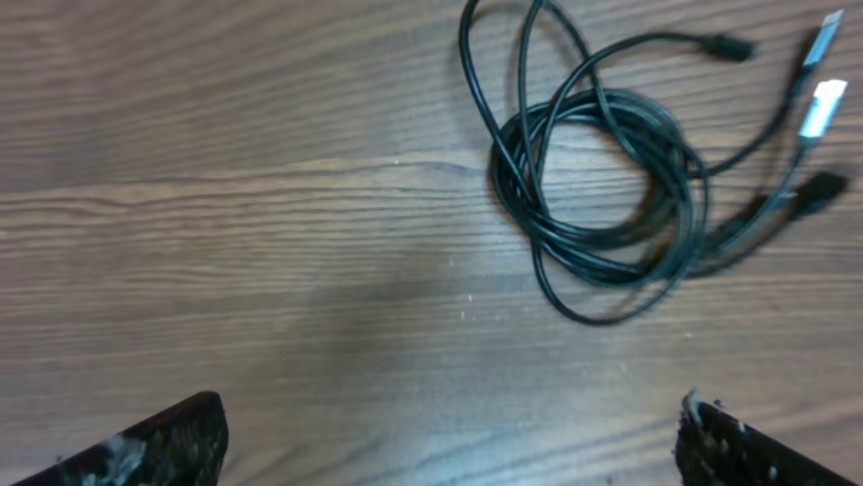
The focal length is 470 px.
how to center the jaws on the silver-tipped plug at pixel <830, 87>? left or right, up or down, how much
No need to be exact.
=> Right by 0.19 m and up by 0.05 m.
The silver-tipped plug at pixel <830, 87>: how far in front of the fingers, along the direction the hand points? No need to be exact.
=> 0.18 m.
